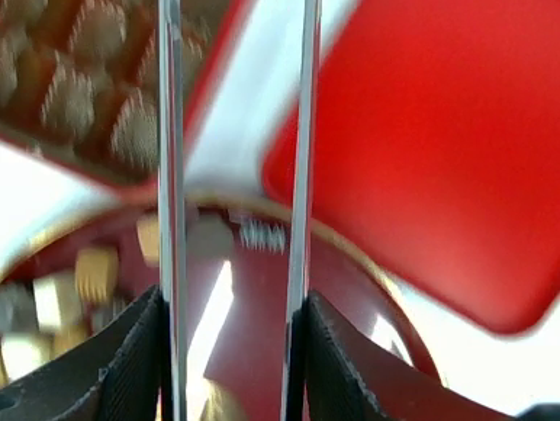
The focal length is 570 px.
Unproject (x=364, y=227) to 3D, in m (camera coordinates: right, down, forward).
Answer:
(0.048, 0.010, 0.331)

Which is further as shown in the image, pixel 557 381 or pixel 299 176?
pixel 557 381

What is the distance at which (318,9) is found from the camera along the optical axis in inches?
12.57

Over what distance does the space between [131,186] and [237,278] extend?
0.090 metres

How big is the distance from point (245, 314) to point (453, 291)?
122 millimetres

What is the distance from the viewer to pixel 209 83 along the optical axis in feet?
0.909

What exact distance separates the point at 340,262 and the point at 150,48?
159 millimetres

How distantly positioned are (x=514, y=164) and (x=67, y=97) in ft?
0.837

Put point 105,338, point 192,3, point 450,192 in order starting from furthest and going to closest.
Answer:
point 450,192
point 192,3
point 105,338

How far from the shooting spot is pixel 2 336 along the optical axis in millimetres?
317

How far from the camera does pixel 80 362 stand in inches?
3.54

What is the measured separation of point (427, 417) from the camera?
69 mm

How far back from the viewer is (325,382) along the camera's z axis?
9.3 centimetres

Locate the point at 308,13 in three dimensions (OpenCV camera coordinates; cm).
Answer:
(1.5, -10.9, 31.9)

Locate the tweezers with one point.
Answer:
[170, 102]

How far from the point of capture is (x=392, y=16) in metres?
0.321

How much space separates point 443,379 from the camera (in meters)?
0.317

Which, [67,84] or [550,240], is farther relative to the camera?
[550,240]
